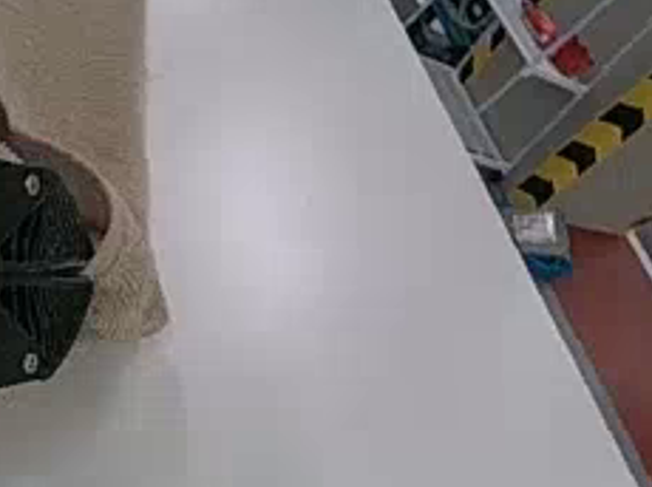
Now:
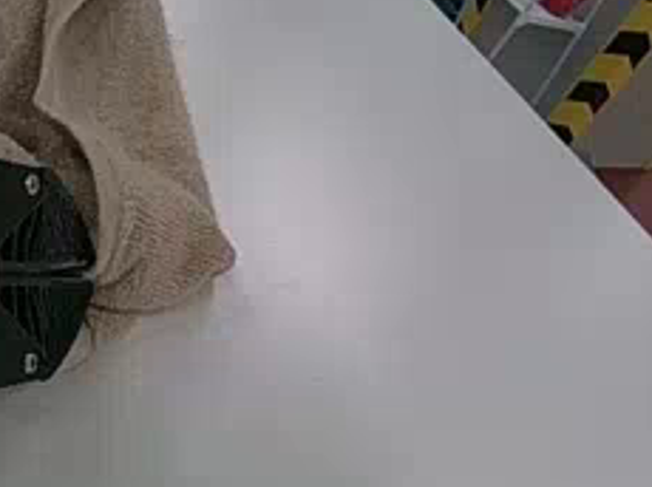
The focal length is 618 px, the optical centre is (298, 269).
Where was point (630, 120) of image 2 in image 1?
[611, 188]
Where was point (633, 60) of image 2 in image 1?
[624, 133]
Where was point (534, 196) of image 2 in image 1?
[462, 286]
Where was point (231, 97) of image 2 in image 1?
[187, 141]
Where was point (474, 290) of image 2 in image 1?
[373, 377]
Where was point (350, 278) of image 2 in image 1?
[253, 350]
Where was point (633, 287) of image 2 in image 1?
[531, 393]
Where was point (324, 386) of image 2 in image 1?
[197, 458]
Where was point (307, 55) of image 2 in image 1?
[278, 105]
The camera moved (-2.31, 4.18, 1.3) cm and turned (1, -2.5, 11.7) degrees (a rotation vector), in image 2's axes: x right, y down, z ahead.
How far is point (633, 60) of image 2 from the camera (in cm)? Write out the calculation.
In image 1: (624, 133)
Lens distortion: small
Without the rotation = (624, 133) rotated by (-1, 2.5, -11.7) degrees = (623, 74)
Disparity in y = 74 - 60 = 14 px
Pixels from centre = 74 - 269 = -195 px
Depth = (focal length · move down - pixels from centre · move ahead) / disparity = (618 · 4.18 - (-195) · 1.3) / 14 = (2583.24 - (-253.5)) / 14 = 2836.74 / 14 = 202.6 cm
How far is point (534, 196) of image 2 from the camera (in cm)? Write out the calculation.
In image 1: (462, 286)
Lens distortion: small
Without the rotation = (462, 286) rotated by (-1, 2.5, -11.7) degrees = (492, 260)
Disparity in y = 260 - 196 = 64 px
Pixels from centre = 260 - 269 = -9 px
Depth = (focal length · move down - pixels from centre · move ahead) / disparity = (618 · 4.18 - (-9) · 1.3) / 64 = (2583.24 - (-11.7)) / 64 = 2594.94 / 64 = 40.5 cm
